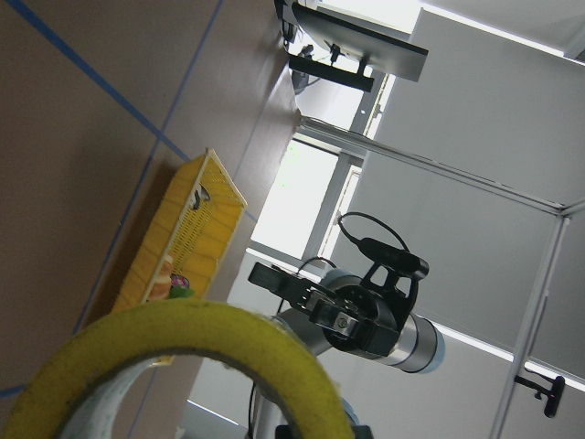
Prompt: Check: the spot at <520, 92> nearer than 4 meters to camera?
Response: yep

Prompt: Need depth of the spot at <334, 413> from the camera.
Response: 0.12 meters

Prompt: Between the spot at <184, 30> and the spot at <544, 48>, which is at greater depth?
Response: the spot at <544, 48>

Prompt: In this picture, how far from the camera is the spot at <500, 50>?
Response: 2.36 meters

Prompt: Estimate the true distance between the spot at <520, 92> and the spot at <184, 30>.
Response: 2.28 meters

Prompt: I'm checking: the spot at <453, 84> further than 5 meters from the camera?
Response: nope

Prompt: I want to know how far the spot at <285, 364> is from the camera.
Response: 0.12 meters

Prompt: Based on this photo, what's the distance between the spot at <334, 413> and the spot at <285, 364>?
Response: 0.02 meters

